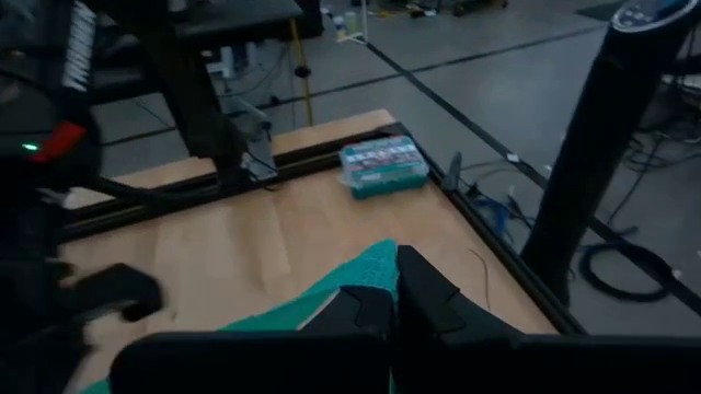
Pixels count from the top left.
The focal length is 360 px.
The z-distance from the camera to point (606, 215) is 6 ft.
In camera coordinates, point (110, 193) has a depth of 2 ft.
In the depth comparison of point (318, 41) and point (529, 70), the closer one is point (529, 70).
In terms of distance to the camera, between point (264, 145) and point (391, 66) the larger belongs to point (391, 66).
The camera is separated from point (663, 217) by 5 ft.
